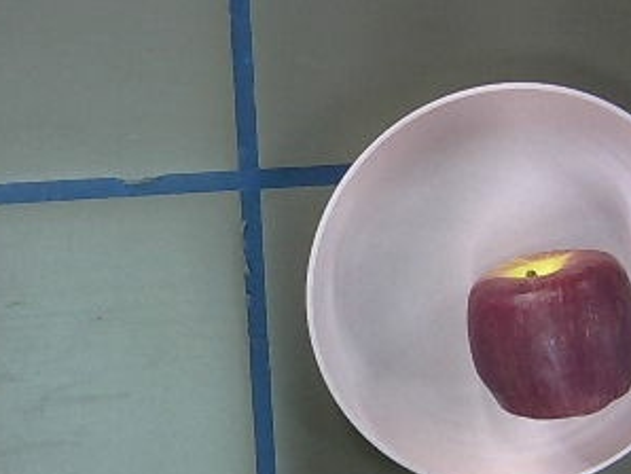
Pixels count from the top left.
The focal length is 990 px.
1. Can you tell how far the spot at pixel (x=75, y=13) is from the camera, in cm?
46.9 cm.
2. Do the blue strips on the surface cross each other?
Yes, they do.
3. Relative to the camera, is the spot at pixel (x=22, y=447) farther off than the apple @ (x=553, y=333)?
Yes.
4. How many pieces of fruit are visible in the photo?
One piece of fruit.
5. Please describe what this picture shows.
The picture shows a dark red apple in a pale pink bowl, resting on a greyish surface marked with crossing strips of blue tape.
